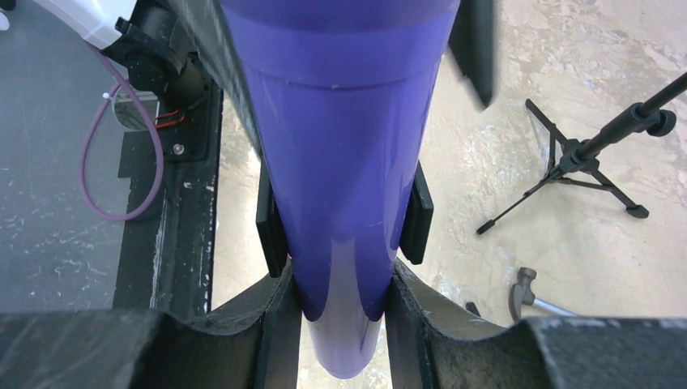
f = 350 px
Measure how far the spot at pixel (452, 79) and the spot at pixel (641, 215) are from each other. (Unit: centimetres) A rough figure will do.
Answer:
28cm
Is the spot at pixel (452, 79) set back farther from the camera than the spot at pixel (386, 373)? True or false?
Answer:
True
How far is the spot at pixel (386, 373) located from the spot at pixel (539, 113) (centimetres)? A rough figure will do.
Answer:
36cm
